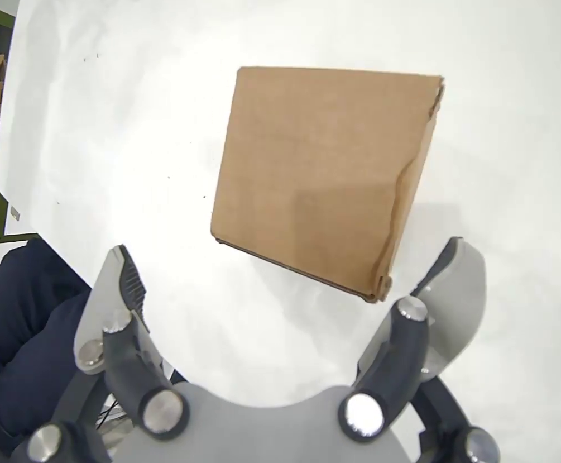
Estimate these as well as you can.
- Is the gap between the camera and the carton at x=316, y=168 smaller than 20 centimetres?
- Yes
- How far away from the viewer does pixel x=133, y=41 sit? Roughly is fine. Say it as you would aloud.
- Twenty-four centimetres
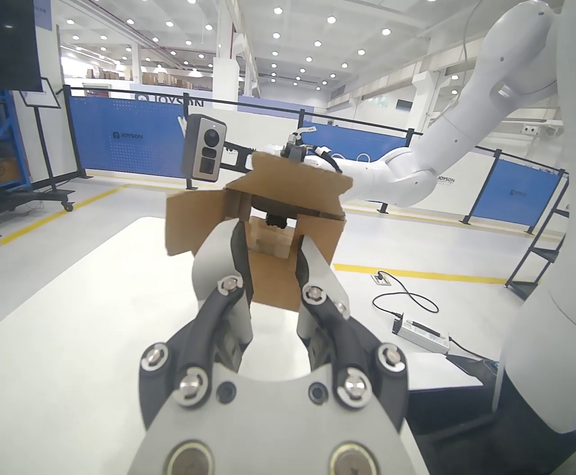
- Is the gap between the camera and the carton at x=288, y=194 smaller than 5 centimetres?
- No
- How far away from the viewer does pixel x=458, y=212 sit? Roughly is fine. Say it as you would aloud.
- Three hundred thirty-five centimetres
